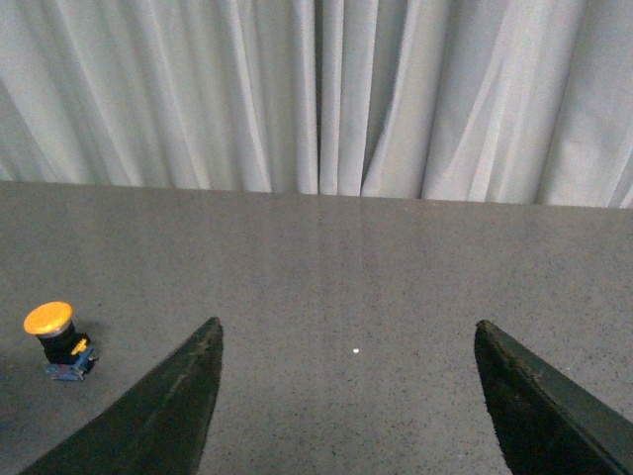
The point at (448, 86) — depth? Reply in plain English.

Its depth is about 54.7 cm.

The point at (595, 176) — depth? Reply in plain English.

Its depth is about 57.7 cm.

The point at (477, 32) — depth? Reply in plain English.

Its depth is about 48.8 cm.

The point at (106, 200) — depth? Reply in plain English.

Its depth is about 69.7 cm.

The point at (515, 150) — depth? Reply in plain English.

Its depth is about 60.1 cm.

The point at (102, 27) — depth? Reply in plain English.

Its depth is about 61.5 cm.

